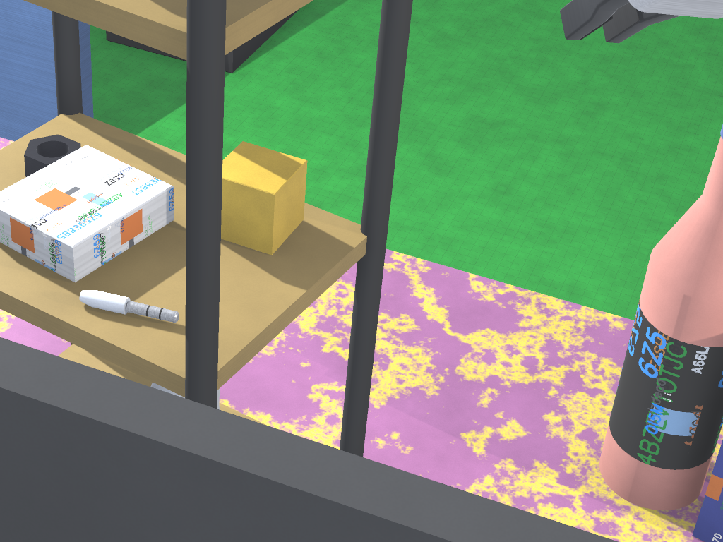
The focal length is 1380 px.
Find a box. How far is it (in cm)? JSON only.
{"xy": [82, 212], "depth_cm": 79.8}
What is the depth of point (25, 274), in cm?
78.8
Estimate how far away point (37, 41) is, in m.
2.607
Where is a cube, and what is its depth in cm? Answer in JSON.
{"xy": [261, 197], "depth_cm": 80.1}
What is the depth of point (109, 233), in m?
0.793
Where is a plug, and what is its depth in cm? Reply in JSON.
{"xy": [125, 305], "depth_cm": 76.1}
